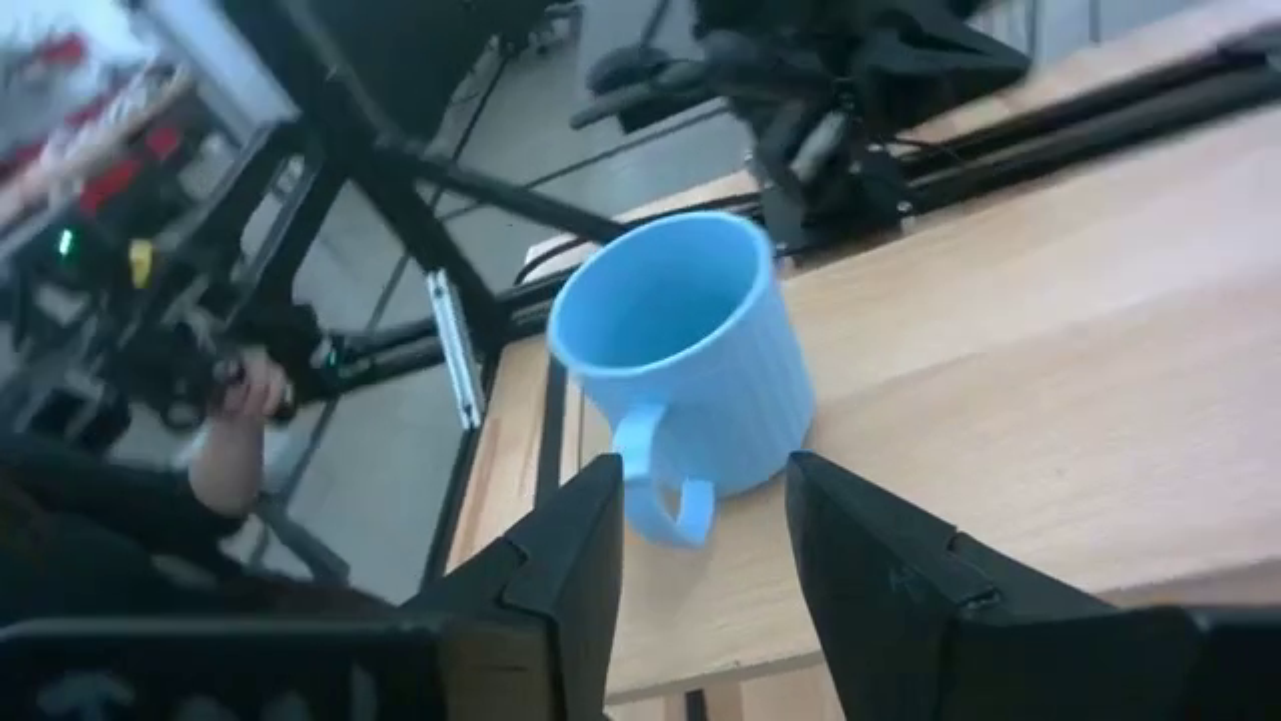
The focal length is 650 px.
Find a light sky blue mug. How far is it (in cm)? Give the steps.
Position in the image: (637, 343)
Edge pixels: (632, 233), (747, 489)
Size in pixels = √((747 - 632)² + (489 - 233)²) = 281 px
True size ≈ 11.5 cm
Depth = focal length · true size / size in pixels = 650 · 11.5 / 281 = 26.6 cm
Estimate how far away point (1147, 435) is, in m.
0.217
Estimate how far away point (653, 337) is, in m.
0.287
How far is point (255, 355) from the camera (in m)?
0.674
